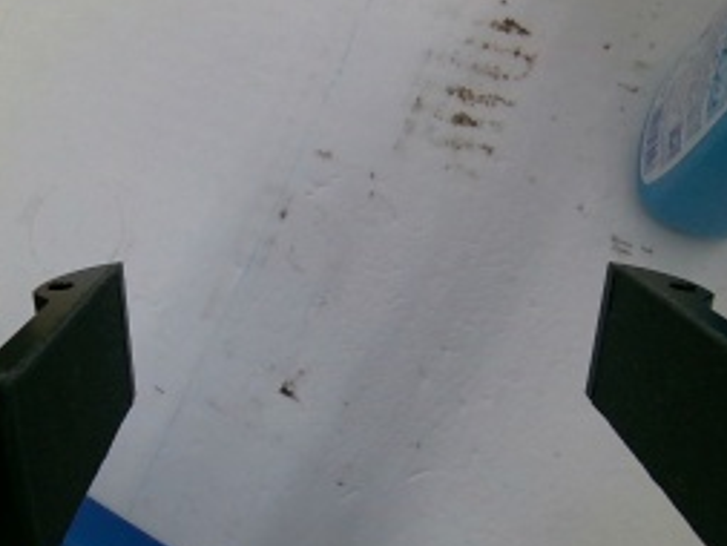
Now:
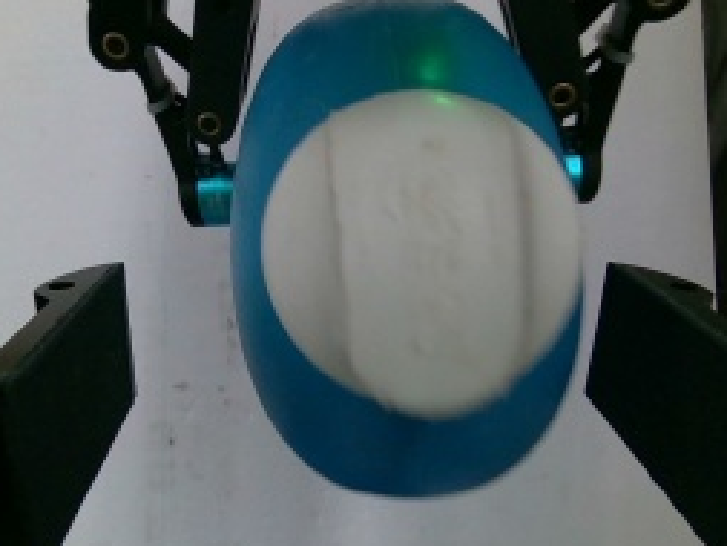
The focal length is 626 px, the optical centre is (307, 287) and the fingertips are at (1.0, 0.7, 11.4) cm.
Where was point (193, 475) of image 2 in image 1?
[292, 264]
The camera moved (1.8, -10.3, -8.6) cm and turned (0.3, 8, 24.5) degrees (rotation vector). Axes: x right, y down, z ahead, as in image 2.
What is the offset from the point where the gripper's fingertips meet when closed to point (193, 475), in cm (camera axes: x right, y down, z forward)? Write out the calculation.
Same point in image 1: (292, 264)
Lens distortion: small
With the camera's turn undone = (292, 264) rotated by (-0.3, -8, -24.5) degrees = (199, 294)
Shift in y = 294 - 475 = -181 px
Pixels from centre = 294 - 287 = 7 px
Depth = (focal length * move down - pixels from centre * move ahead) / shift = (626 * (-10.3) - 7 * (-8.6)) / (-181) = (-6447.8 - (-60.2)) / (-181) = -6387.6 / (-181) = 35.3 cm
Right of the camera = (x - centre x) * depth / focal length = (193 - 307) * 35.3 / 626 = -6.4 cm
Down from the camera = (y - centre y) * depth / focal length = (475 - 287) * 35.3 / 626 = 10.6 cm
From the fingertips = (right, down, depth) - fingertips = (-6.4, 10.6, 35.3) - (1.0, 0.7, 11.4) = (-7.4, 9.9, 23.9) cm
Would the fingertips close on that exact spot? no
